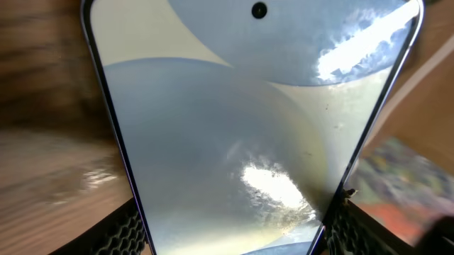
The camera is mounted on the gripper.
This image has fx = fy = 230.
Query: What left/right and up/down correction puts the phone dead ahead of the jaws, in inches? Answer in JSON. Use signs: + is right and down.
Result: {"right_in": 0.2, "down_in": -2.2}
